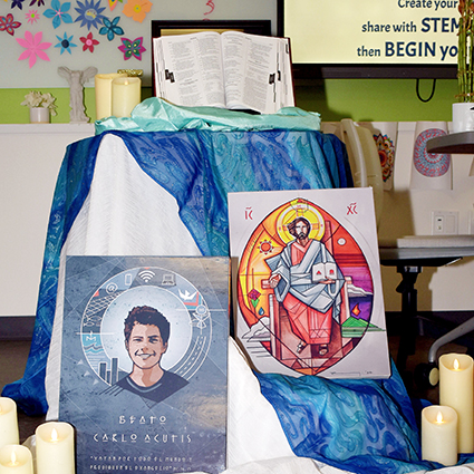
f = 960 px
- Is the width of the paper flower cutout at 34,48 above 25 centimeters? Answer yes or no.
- no
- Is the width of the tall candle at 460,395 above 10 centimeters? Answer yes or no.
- no
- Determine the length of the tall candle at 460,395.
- Lengthwise, the tall candle at 460,395 comes in at around 23 centimeters.
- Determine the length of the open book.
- Physically, the open book is about 39 centimeters in length.
